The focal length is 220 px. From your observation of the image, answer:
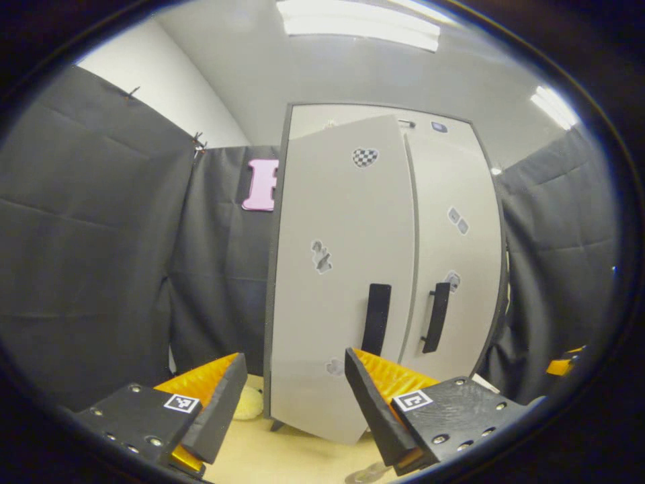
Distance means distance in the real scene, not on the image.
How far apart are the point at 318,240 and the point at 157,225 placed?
92.9 centimetres

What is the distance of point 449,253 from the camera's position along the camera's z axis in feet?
1.30

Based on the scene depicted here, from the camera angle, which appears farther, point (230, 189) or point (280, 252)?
point (230, 189)

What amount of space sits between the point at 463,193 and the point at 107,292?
1293 millimetres

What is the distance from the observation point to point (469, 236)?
40.4cm

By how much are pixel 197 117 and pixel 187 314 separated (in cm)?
209.8

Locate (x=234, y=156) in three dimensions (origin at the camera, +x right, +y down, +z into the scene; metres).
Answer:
(-0.541, -0.628, 1.183)

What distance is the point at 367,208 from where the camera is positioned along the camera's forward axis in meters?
0.42

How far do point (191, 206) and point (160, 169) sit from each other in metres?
0.32

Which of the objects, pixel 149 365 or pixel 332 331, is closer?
pixel 332 331

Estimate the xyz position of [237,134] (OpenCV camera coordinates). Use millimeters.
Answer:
(-1118, -1719, 2478)

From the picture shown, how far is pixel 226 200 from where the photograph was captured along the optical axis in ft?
3.60

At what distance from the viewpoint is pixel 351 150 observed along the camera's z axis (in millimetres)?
439

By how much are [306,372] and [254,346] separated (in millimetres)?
649

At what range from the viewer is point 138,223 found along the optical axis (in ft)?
2.44

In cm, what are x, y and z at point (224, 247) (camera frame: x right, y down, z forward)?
(-50.4, 2.9, 102.9)

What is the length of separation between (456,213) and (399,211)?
15.5 centimetres

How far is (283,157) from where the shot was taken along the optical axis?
1.717 ft

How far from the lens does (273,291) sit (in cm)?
47.2

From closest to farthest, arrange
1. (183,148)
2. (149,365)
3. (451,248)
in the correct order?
(451,248), (149,365), (183,148)

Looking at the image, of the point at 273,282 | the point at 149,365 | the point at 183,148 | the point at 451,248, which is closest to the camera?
the point at 451,248

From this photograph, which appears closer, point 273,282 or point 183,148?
point 273,282

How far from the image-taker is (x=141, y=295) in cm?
71.2
